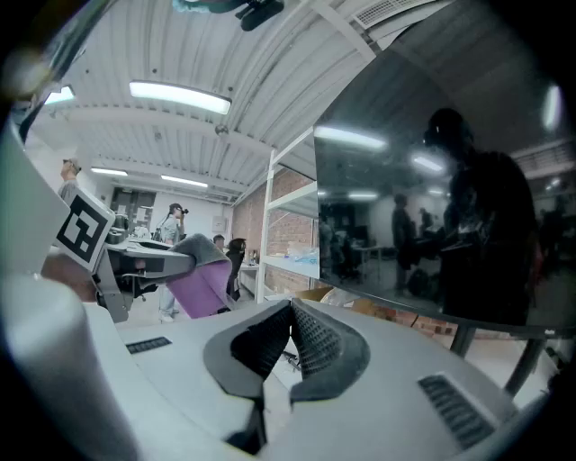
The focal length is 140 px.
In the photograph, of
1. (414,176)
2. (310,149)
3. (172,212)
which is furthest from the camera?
(172,212)

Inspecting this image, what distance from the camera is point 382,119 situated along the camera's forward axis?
0.252m

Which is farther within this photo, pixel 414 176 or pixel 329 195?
pixel 329 195

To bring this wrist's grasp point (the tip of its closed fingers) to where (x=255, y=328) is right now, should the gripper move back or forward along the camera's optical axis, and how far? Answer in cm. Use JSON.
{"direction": "back", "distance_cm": 4.1}

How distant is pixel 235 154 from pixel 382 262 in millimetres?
2796

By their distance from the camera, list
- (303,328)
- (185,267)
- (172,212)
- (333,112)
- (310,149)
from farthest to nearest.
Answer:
(172,212) → (310,149) → (333,112) → (185,267) → (303,328)

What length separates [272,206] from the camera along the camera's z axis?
1015 millimetres

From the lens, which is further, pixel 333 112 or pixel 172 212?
pixel 172 212

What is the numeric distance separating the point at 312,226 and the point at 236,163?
2217mm

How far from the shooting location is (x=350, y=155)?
0.369 m

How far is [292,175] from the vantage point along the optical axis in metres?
1.982

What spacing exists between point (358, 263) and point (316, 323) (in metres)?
0.329

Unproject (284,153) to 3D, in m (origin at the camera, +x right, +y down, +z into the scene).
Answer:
(-0.053, -0.605, 0.958)

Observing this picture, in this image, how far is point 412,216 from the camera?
224mm

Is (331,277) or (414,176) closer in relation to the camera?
(414,176)

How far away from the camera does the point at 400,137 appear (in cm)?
22.3

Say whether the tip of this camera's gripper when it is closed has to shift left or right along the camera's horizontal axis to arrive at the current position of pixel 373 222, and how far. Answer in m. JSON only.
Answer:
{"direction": "right", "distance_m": 0.212}

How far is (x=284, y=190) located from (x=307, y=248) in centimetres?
160.1

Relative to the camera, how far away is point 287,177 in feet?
6.878

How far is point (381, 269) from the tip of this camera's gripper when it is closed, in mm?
292

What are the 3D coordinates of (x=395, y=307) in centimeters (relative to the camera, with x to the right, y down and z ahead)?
(23.5, 16.9, 24.3)

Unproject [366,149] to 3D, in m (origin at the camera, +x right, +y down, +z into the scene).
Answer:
(0.204, -0.227, 0.313)

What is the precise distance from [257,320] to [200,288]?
0.490 ft

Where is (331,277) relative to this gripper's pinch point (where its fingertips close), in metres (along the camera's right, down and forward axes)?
(0.146, 0.104, 0.348)

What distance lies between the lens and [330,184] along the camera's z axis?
1.517ft

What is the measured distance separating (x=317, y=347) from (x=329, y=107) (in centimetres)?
69.4

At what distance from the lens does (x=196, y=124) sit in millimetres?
1433
